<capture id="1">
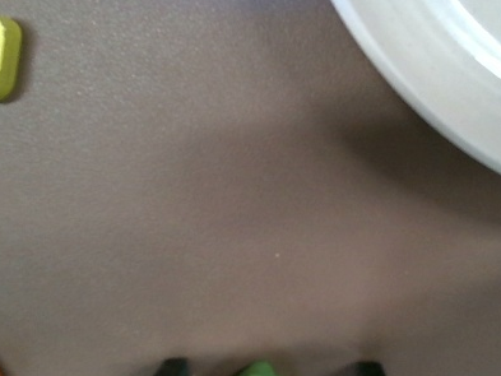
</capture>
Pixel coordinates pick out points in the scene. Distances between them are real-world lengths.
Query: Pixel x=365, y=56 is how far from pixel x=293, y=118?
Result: 25 millimeters
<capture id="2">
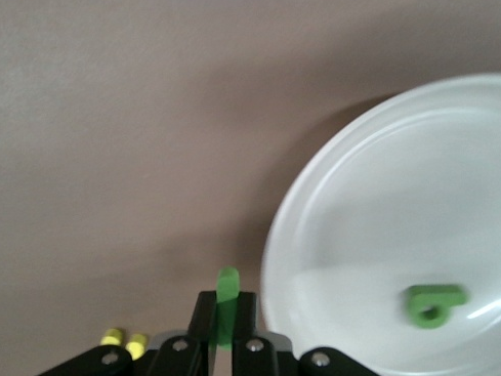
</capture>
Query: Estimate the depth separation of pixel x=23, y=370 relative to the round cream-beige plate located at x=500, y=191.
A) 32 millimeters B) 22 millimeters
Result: A
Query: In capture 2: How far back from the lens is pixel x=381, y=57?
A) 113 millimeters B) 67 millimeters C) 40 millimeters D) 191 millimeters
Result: D
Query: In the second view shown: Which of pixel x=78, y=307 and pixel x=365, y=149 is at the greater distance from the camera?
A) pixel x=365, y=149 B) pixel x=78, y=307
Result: B
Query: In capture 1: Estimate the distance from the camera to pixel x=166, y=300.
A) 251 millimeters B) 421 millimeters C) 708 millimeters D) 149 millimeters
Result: D
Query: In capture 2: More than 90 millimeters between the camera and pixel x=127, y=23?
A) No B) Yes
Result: B
